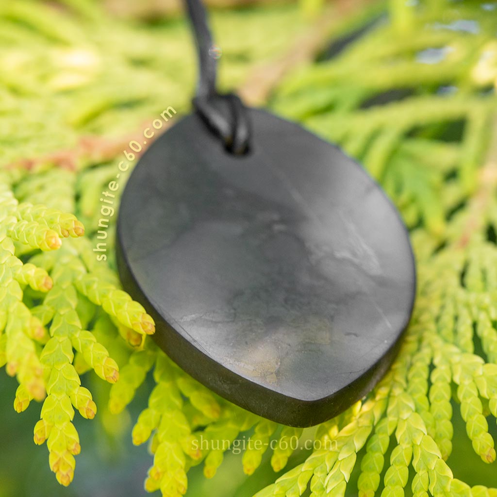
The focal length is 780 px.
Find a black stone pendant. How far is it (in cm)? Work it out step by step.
Pixel: (266, 266)
Edges: (154, 144), (375, 382)
Size in the image = √((375 − 154)² + (382 − 144)²) = 325 px
Actual size ≈ 3.6 cm
Distance from the camera = focal length × actual size ÷ size in the image = 780 × 3.6 ÷ 325 = 8.6 cm
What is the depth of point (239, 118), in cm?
10.2
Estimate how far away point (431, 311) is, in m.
0.096
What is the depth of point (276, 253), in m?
0.087
